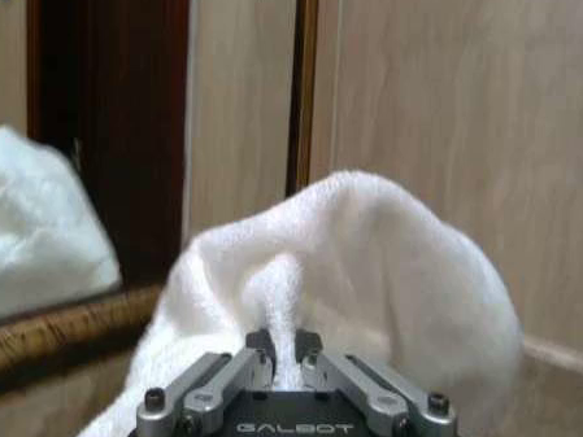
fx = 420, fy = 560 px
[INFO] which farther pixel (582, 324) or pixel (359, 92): pixel (359, 92)
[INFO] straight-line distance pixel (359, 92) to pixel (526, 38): 23.8 centimeters
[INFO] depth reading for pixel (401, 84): 66.4 centimeters
